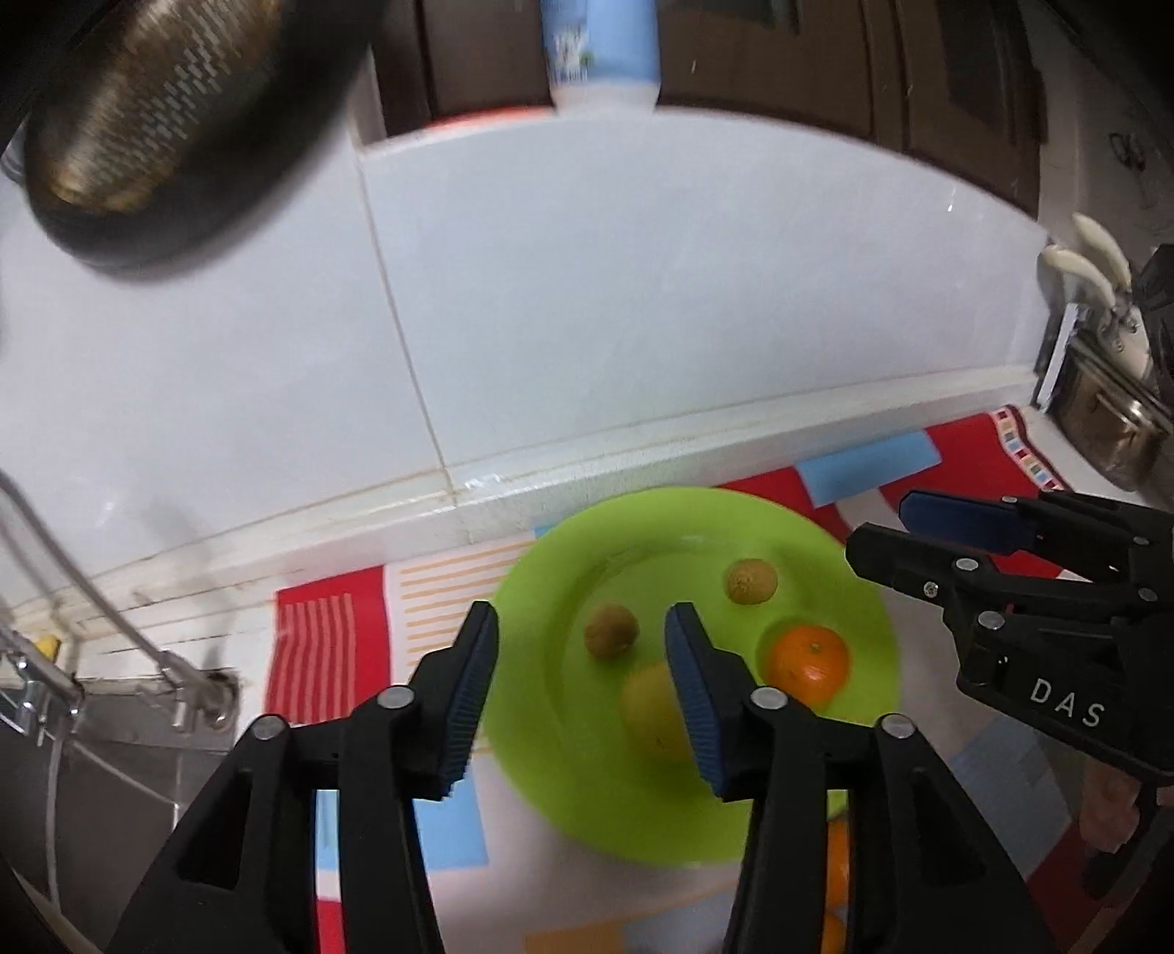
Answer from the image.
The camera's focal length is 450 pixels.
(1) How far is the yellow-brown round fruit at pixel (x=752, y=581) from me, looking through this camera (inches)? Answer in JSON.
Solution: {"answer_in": 8.8}
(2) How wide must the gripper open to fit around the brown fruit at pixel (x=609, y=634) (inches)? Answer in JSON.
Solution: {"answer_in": 1.1}
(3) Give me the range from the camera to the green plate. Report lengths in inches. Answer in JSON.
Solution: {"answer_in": 10.5}
